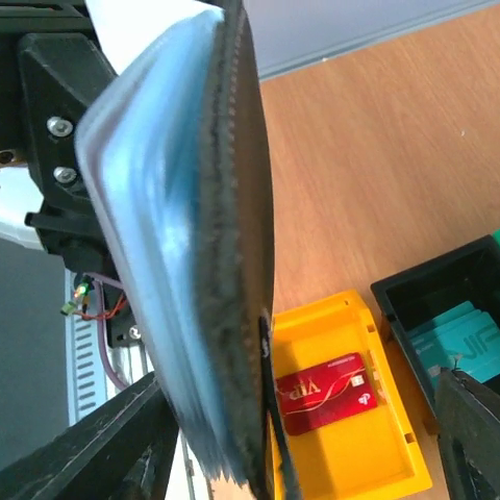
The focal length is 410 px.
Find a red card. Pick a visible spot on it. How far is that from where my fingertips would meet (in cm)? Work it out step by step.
Where the fingertips would meet: at (307, 392), depth ~ 9.5 cm
Red card: at (331, 391), depth ~ 39.3 cm
Forward = object depth - fingertip depth = 39.3 - 9.5 = 29.8 cm
Right of the fingertips ~ 2.6 cm
Down from the fingertips ~ 10.5 cm
Straight-line distance = sqrt(forward**2 + right**2 + down**2) = sqrt(29.8**2 + 2.6**2 + 10.5**2) = 31.7 cm
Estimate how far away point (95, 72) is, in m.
0.128
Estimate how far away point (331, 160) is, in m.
0.523
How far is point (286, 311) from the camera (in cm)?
40.6
